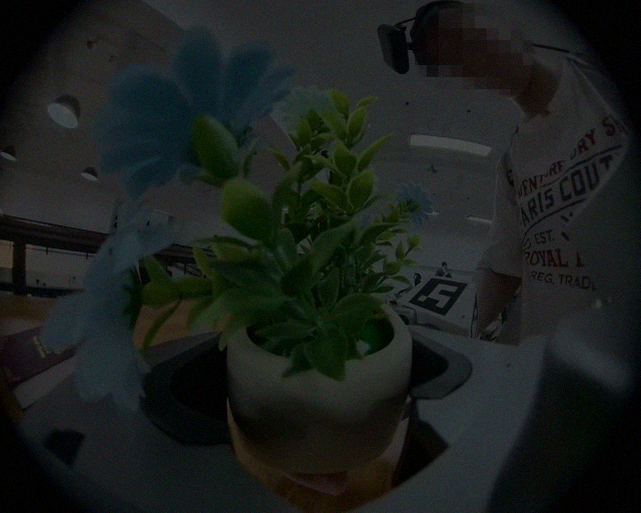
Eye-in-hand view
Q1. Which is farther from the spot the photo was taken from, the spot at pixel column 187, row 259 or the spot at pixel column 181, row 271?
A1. the spot at pixel column 181, row 271

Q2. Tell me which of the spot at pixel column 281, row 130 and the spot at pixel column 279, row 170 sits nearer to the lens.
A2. the spot at pixel column 281, row 130

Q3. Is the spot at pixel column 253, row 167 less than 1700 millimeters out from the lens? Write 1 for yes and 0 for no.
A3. 0

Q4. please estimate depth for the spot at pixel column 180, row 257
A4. approx. 606 millimeters

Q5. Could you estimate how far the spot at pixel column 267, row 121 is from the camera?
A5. approx. 951 millimeters

